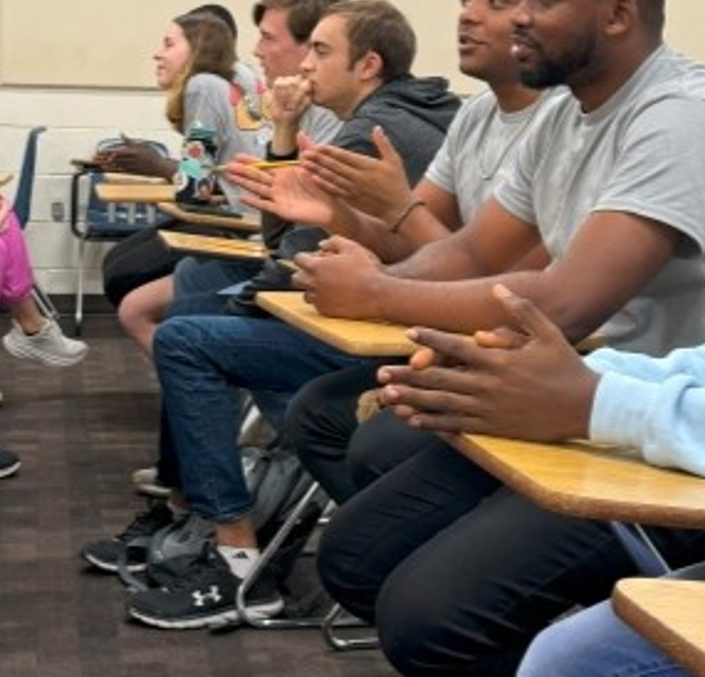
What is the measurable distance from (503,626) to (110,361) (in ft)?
12.6

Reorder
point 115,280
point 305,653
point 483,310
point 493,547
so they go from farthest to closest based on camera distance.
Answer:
point 115,280, point 305,653, point 483,310, point 493,547

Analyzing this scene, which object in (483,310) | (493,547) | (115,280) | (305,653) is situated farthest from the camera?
(115,280)

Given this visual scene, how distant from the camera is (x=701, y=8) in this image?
7.03 metres

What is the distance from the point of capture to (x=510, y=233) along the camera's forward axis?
258cm

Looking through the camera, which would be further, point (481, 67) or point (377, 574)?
point (481, 67)

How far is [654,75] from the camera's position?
225 centimetres

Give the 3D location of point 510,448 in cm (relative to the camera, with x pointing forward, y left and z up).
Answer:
(152, -17, -12)

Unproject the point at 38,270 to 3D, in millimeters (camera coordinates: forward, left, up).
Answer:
(6566, 1505, 323)

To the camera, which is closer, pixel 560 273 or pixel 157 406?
pixel 560 273

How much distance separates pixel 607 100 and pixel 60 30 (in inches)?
180

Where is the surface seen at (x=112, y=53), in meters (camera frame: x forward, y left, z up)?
(6.45, 1.13, 1.35)

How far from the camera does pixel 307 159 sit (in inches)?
112

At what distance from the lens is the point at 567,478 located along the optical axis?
1.42 meters

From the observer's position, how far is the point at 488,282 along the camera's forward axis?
230 cm

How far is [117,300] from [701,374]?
3.19 m

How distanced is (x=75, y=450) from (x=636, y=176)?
8.39ft

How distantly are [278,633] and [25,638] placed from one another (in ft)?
1.71

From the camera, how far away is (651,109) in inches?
83.7

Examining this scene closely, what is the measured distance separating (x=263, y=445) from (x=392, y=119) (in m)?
1.03

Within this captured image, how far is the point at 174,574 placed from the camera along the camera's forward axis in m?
3.05

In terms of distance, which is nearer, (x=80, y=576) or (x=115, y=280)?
(x=80, y=576)

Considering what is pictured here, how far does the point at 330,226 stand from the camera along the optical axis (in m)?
2.90
